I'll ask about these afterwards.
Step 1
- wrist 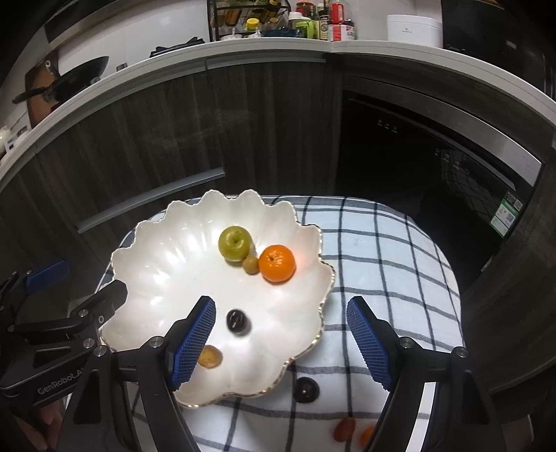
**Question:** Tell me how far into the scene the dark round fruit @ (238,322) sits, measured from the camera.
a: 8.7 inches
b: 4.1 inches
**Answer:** a

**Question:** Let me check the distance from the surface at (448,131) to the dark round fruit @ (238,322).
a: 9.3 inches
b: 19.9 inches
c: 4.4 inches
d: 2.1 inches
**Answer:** b

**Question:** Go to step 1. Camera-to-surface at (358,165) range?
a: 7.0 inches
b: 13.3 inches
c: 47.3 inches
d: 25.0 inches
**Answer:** d

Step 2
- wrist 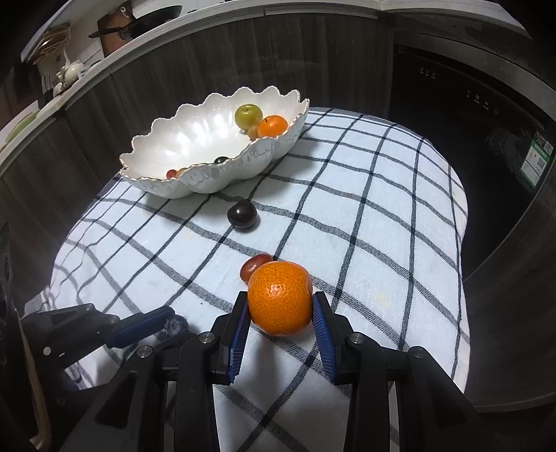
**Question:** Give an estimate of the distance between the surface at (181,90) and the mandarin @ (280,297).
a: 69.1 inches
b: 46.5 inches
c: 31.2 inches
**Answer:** c

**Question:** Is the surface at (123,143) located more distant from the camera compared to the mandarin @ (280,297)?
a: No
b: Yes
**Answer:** b

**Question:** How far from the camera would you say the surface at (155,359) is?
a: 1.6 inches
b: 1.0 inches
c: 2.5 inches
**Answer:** c

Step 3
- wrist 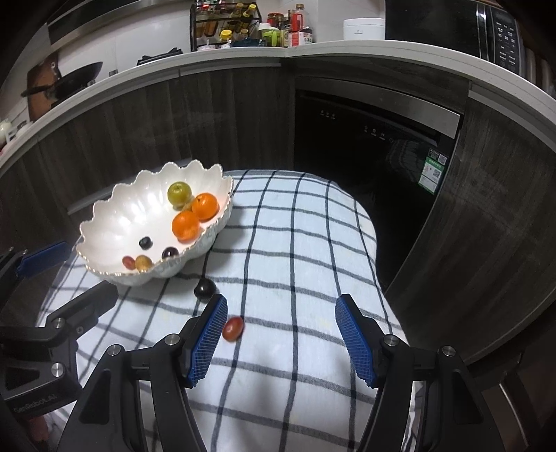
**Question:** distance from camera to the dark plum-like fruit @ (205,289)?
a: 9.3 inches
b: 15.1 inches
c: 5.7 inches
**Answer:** a

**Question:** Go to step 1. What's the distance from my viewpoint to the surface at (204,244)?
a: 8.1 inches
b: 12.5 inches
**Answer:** b

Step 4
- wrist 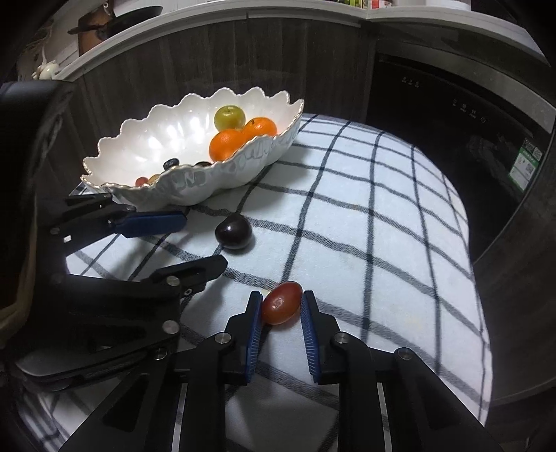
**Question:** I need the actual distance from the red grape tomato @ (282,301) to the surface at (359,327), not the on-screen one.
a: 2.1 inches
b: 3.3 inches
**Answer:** a

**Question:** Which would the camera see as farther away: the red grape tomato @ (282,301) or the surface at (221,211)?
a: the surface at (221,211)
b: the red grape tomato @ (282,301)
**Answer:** a

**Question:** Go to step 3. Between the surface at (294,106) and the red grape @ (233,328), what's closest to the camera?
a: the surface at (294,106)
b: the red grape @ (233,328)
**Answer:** b

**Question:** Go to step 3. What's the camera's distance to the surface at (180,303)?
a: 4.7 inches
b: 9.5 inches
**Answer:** b

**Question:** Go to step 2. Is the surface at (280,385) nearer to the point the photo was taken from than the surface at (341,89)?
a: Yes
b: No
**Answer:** a

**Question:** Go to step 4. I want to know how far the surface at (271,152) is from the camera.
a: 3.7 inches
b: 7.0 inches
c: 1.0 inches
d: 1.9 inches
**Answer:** b

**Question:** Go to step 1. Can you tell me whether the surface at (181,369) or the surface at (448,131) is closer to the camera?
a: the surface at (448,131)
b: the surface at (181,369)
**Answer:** b

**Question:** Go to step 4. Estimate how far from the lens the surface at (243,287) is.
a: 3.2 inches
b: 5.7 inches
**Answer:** b

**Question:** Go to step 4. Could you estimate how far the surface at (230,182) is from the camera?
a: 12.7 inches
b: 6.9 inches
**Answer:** b

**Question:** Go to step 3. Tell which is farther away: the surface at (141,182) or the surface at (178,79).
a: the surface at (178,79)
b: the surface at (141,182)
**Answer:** a

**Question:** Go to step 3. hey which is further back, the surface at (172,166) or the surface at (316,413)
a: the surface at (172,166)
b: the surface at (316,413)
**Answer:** a

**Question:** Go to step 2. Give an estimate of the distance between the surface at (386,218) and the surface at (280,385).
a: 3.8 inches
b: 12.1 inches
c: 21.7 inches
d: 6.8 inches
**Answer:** d

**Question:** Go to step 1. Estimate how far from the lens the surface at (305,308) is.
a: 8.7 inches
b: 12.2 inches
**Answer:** a

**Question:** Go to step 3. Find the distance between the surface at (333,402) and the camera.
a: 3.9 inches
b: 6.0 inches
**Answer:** b

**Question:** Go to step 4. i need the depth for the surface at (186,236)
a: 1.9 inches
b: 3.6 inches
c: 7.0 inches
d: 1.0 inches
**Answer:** c

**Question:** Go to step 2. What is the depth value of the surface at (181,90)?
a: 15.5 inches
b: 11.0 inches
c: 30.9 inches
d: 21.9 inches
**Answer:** d

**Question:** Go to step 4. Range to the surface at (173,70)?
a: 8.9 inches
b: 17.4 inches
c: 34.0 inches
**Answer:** b

